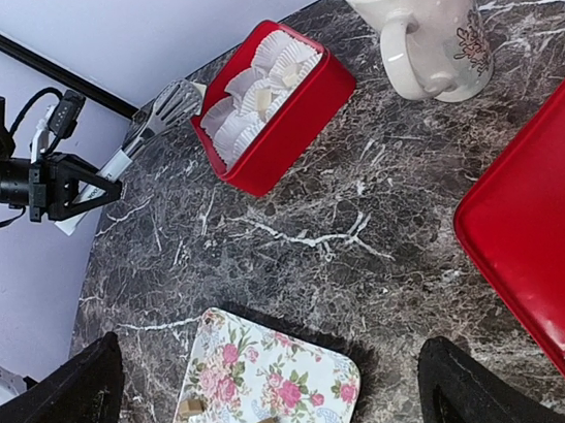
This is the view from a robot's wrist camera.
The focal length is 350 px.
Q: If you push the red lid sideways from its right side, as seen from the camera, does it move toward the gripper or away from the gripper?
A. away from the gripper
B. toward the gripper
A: B
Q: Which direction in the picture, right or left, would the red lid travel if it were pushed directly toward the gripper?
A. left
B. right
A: A
